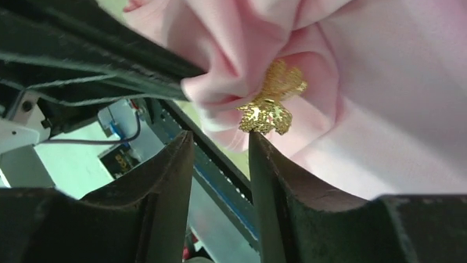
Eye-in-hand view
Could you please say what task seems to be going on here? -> Handling a gold ornament on pink fabric
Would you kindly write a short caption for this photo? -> Gripper over a gold ornament and pink cloth
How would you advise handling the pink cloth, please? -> Grip it gently to avoid snagging
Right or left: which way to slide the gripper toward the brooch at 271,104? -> right
